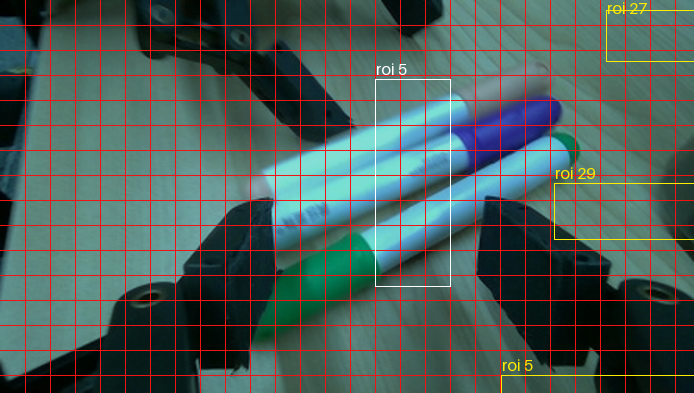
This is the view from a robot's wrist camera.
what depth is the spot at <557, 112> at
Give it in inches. Maybe 5.3 in.
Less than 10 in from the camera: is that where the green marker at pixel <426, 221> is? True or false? true
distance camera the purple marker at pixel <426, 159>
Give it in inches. About 4.8 in from the camera.
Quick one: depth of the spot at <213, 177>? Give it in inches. Somewhere near 5.5 in.
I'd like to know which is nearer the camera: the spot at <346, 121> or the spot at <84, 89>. The spot at <346, 121>, by the look of it.
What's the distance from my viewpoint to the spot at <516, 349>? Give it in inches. Somewhere near 4.2 in.
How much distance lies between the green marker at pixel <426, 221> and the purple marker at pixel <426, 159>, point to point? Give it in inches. Straight line: 0.9 in.
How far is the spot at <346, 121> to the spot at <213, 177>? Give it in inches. Best guess: 2.2 in.
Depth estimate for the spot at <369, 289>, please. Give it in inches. The camera is 4.6 in from the spot at <369, 289>.
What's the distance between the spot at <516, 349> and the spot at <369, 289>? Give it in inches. 1.9 in
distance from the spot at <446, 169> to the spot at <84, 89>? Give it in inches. Best guess: 6.7 in.
